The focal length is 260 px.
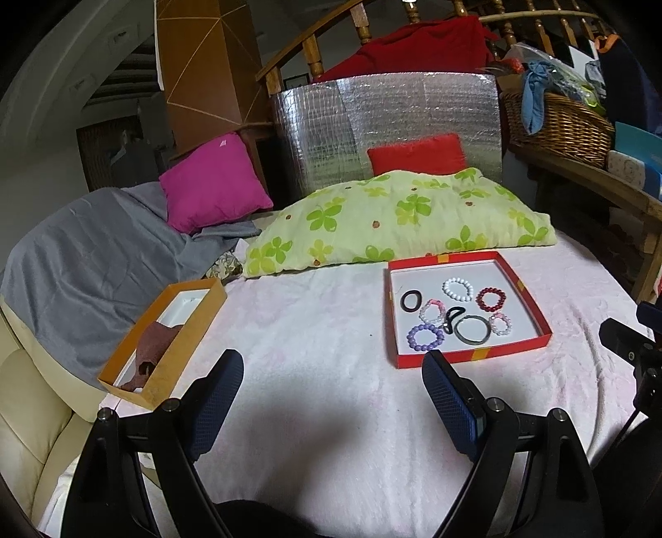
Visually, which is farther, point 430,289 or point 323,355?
point 430,289

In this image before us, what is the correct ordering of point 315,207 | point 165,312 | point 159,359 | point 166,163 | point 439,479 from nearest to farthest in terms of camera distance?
point 439,479 < point 159,359 < point 165,312 < point 315,207 < point 166,163

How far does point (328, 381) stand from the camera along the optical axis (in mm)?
360

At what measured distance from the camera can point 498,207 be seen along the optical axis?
540 millimetres

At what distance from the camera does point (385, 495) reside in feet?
0.696

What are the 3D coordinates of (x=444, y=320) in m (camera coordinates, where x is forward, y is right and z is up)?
(0.398, 0.192, -0.061)

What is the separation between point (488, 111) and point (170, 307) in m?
1.358

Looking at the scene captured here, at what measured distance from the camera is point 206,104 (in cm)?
77.4

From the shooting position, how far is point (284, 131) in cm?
100.2

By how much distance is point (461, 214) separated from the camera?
550mm

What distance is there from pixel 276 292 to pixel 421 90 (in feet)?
3.268

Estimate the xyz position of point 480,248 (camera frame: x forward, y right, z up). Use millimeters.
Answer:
(555, 376, 91)

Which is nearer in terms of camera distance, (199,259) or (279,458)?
(279,458)

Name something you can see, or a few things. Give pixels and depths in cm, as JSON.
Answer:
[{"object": "red tray", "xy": [533, 308], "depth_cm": 34.2}, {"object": "red cushion", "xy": [416, 155], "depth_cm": 91.8}, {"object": "silver foil panel", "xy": [389, 124], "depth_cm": 91.9}, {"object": "orange box", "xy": [182, 344], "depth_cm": 43.9}, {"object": "pink cushion", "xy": [215, 182], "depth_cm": 77.8}, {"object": "green-flowered pillow", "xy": [397, 219], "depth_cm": 58.8}]

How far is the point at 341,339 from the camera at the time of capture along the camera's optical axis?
1.399 ft

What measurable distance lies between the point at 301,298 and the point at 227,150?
0.664 meters

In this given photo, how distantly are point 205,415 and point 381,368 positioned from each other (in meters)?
0.322

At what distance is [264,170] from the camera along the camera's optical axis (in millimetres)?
992
